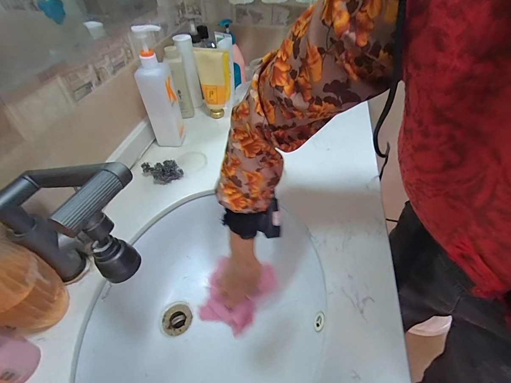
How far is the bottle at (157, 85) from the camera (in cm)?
59.1
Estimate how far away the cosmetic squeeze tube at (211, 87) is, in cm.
70.5
